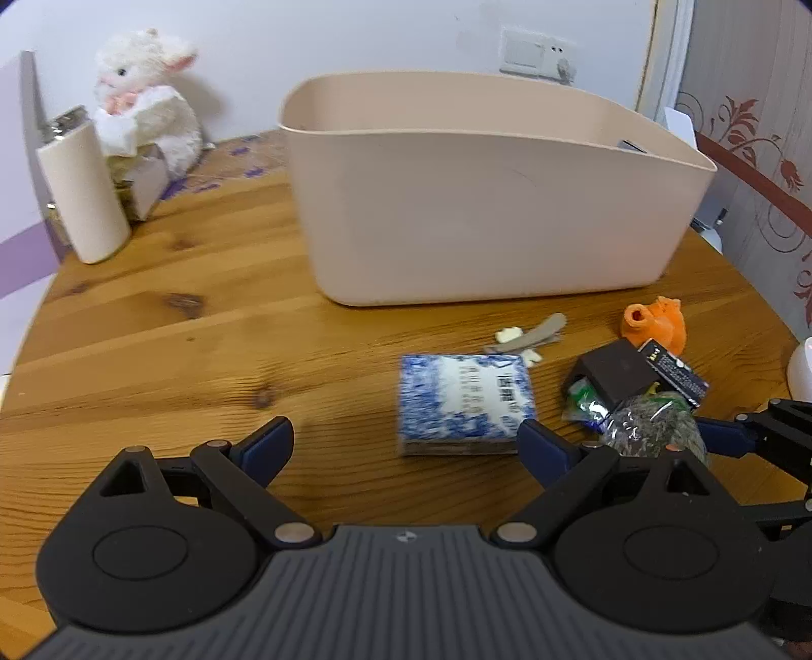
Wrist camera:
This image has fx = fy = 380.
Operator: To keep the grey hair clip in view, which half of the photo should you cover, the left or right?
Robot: left
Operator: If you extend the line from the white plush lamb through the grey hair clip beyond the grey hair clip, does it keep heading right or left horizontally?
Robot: right
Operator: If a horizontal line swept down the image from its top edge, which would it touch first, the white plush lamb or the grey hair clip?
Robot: the white plush lamb
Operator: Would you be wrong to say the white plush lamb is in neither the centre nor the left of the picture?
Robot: yes
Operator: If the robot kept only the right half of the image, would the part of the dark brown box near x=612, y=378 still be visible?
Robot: yes
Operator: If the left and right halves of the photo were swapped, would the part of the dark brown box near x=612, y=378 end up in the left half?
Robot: yes
